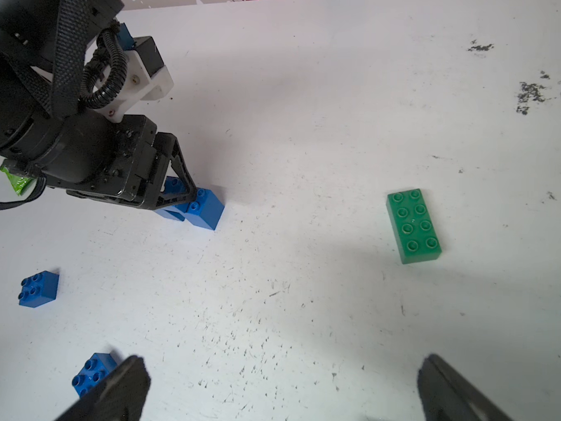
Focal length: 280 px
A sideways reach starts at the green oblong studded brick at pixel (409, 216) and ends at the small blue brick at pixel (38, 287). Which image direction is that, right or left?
left

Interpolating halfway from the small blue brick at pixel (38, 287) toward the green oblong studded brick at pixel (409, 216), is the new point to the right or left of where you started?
right

